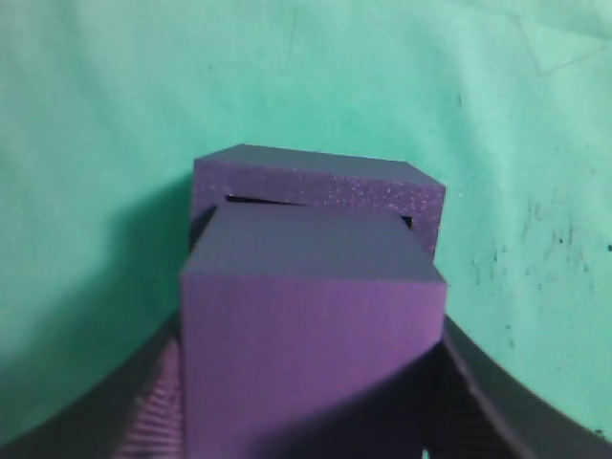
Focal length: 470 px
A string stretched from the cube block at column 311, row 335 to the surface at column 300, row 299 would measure 0.9 cm.
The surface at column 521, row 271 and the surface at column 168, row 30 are 20.3 cm apart.
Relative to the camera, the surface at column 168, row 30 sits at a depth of 21.8 cm.
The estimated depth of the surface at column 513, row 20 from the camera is 20.9 cm.
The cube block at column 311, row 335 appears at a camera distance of 10.1 cm.
